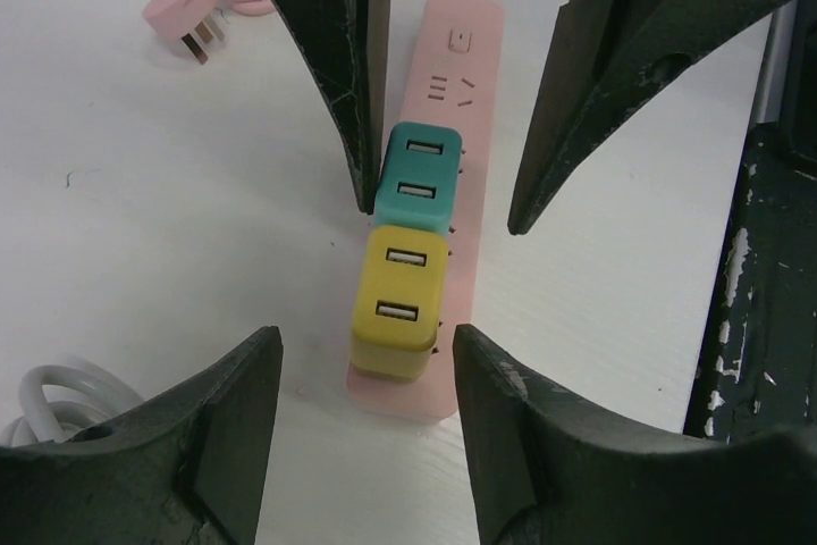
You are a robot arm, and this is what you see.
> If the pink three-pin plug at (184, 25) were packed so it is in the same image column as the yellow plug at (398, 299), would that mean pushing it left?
no
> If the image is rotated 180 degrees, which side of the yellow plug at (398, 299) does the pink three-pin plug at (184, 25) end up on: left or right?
right
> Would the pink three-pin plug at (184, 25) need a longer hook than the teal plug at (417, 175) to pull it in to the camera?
yes
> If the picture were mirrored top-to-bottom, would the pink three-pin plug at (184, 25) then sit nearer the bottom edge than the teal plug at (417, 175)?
yes
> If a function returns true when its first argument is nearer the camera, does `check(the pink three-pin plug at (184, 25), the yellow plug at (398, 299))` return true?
no
